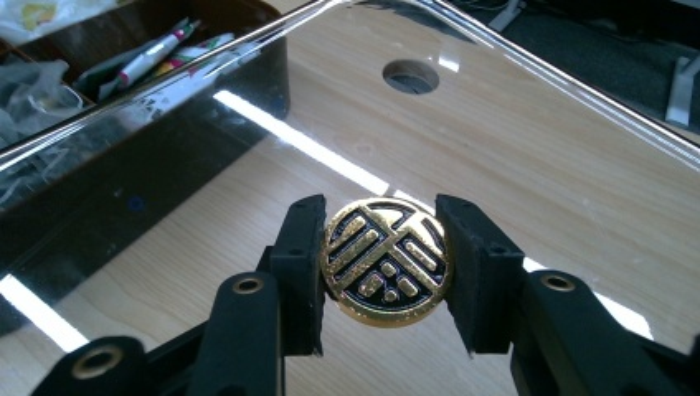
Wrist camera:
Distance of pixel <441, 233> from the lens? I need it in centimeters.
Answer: Along the camera's viewing axis, pixel <441, 233> is 8.9 centimeters out.
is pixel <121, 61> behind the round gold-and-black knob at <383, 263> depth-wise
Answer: Yes.
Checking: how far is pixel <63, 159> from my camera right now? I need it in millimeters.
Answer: In this image, the depth of pixel <63, 159> is roughly 173 millimeters.
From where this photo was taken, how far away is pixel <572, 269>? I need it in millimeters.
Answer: The depth of pixel <572, 269> is 215 millimeters.
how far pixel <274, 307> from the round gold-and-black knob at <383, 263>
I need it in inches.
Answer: The vector from pixel <274, 307> to the round gold-and-black knob at <383, 263> has a length of 1.2 inches.
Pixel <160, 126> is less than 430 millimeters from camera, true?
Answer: Yes.
